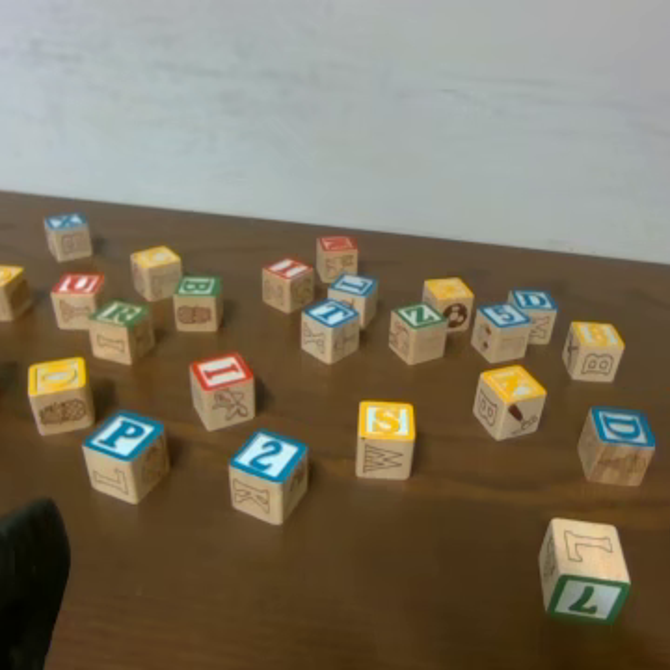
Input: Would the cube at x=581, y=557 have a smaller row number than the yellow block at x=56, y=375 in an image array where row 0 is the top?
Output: no
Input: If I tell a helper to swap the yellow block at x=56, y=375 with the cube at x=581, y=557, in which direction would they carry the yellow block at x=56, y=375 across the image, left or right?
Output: right
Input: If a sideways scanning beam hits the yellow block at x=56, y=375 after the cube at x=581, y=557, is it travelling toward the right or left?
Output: left
